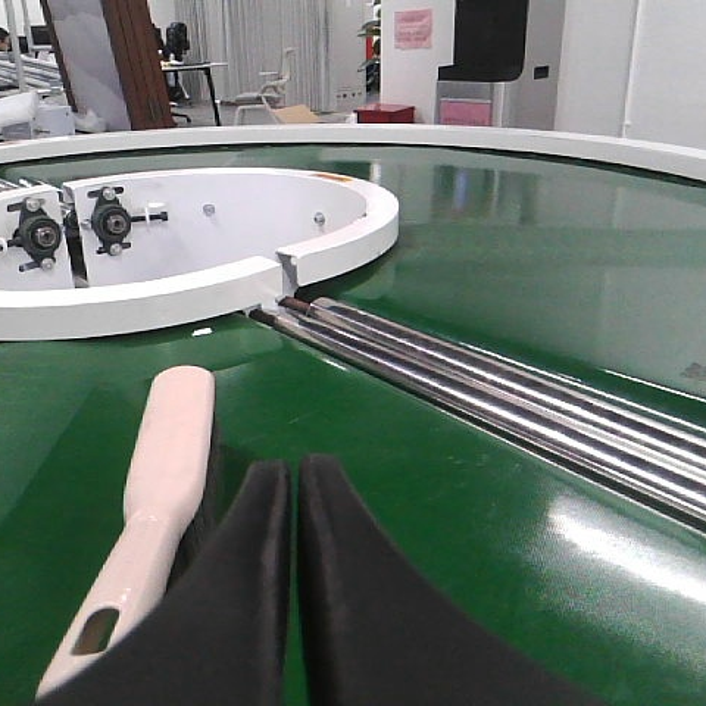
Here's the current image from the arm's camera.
How far away along the pointing direction is the broom at x=162, y=487 from the gripper fingertips?
1. 0.388 meters
2. 0.184 meters
2

How far must the arm move sideways so the gripper is aligned with the broom at x=162, y=487?
1. 0.056 meters right
2. 0.056 meters left
2

